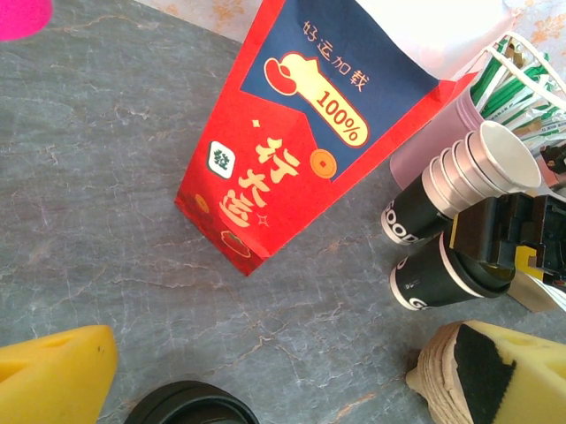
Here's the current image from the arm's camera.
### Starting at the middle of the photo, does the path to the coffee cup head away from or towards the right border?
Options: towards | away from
towards

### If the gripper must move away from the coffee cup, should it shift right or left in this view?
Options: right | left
left

